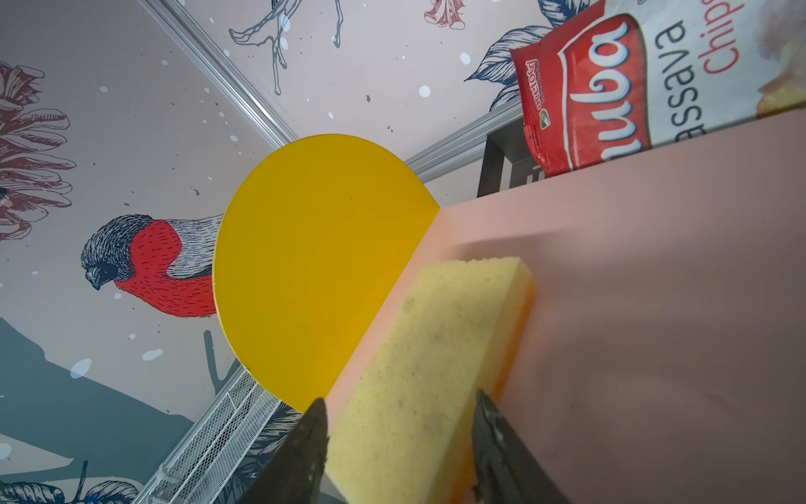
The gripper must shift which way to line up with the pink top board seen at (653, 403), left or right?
right
